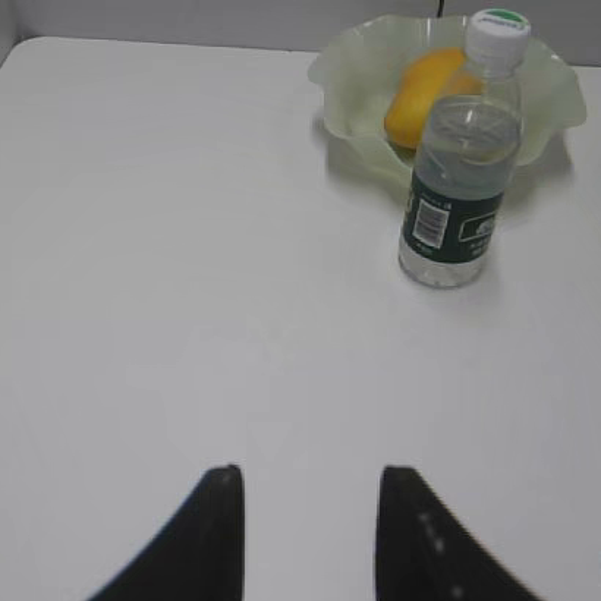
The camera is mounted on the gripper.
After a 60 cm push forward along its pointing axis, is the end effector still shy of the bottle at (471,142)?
nope
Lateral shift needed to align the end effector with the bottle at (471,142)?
About 9.5 cm to the right, I think.
